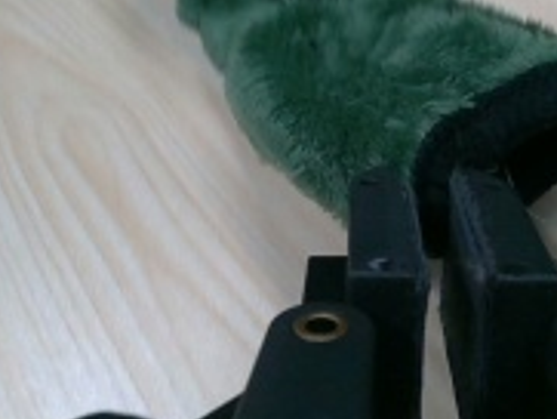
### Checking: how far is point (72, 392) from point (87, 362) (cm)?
About 0.7 cm.

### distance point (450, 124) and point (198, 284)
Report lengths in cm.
About 7.4 cm.

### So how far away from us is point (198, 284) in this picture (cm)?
About 15.0 cm.

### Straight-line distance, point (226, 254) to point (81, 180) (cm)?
About 4.8 cm.

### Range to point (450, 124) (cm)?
About 9.7 cm.

